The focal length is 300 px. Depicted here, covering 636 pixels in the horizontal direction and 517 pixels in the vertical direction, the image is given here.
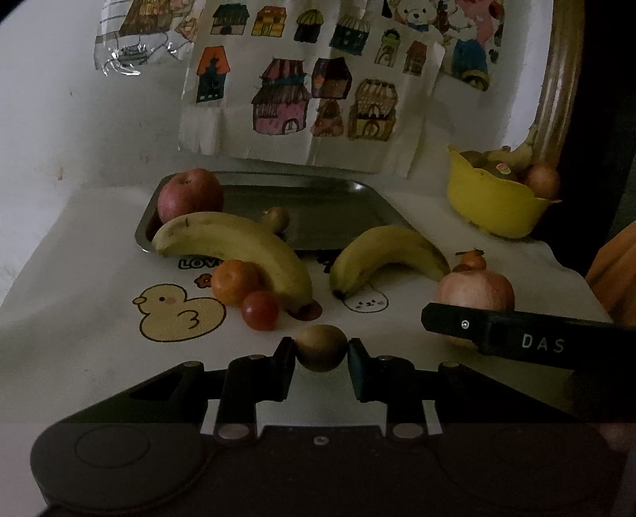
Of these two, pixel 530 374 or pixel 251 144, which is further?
pixel 251 144

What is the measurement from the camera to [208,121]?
34.2 cm

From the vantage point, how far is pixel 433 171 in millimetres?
506

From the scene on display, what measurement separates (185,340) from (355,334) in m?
0.117

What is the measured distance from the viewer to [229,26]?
0.895ft

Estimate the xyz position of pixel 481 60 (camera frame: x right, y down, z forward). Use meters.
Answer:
(0.298, -0.396, 0.387)

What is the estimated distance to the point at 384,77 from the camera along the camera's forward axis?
0.377 meters

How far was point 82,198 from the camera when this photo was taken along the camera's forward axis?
0.307 meters

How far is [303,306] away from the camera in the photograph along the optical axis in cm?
21.4

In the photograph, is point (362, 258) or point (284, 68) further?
point (284, 68)

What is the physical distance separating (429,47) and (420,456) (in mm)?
527

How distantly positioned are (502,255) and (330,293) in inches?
11.46

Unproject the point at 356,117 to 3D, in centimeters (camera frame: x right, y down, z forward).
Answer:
(5.2, -23.3, 40.1)

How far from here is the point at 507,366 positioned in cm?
20.2

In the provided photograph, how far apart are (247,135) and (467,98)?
0.399 meters

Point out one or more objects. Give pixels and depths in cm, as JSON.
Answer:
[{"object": "small brown fruit", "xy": [321, 348], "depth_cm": 13.8}, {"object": "tray", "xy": [318, 207], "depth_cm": 38.9}]

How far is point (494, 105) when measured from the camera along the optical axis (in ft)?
1.486
